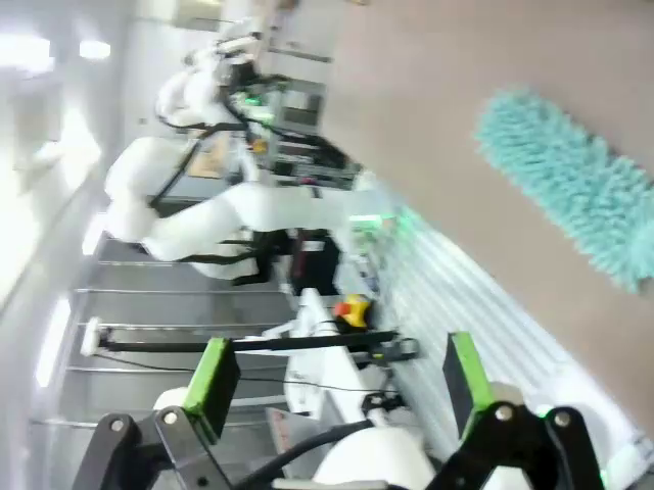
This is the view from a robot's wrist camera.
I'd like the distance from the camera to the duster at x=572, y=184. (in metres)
0.34
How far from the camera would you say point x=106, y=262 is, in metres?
4.10
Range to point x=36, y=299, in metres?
2.53
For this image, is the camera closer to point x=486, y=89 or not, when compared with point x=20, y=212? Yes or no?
yes
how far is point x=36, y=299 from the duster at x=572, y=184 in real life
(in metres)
3.61
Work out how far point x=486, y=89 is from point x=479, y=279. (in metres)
0.37
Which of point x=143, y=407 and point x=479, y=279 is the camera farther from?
point x=143, y=407
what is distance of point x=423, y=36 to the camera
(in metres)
0.60
